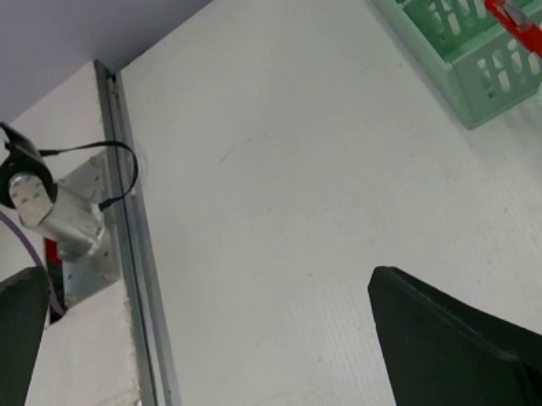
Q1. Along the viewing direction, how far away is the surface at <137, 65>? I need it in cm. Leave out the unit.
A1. 77

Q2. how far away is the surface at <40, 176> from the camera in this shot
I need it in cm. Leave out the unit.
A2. 56

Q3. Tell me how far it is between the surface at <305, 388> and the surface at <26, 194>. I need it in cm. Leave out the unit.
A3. 35

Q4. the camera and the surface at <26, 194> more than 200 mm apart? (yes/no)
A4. Yes.

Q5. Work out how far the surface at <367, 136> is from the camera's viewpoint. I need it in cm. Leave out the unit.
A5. 53

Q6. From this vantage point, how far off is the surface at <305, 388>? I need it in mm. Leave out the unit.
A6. 453

